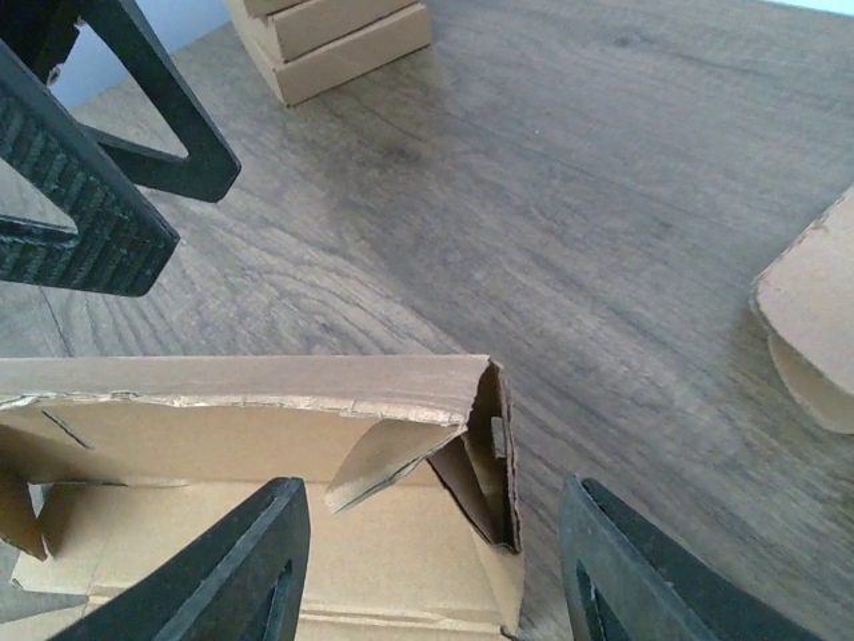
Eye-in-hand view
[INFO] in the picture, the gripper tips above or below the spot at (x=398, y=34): Below
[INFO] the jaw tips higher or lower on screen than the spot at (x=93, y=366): Lower
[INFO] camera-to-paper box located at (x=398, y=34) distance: 16.4 inches
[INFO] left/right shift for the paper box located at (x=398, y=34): Left: 1.1 inches
